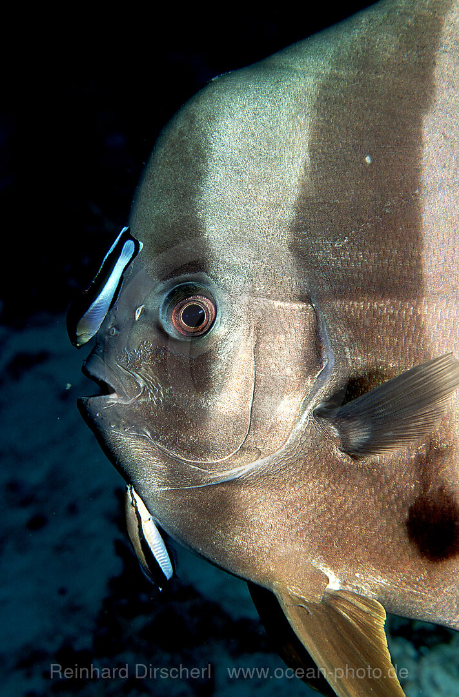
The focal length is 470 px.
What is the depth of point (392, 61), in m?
0.216
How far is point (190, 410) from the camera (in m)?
0.209
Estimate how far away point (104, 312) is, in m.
0.205
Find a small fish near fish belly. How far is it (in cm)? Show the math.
Location: (146, 540)
Opposite edges: (127, 487), (163, 585)
Apparent span = √((163 - 127)² + (585 - 487)²) = 104 px
Real span ≈ 5.0 cm
Depth = focal length · real span / apparent span = 470 · 5.0 / 104 = 22.6 cm
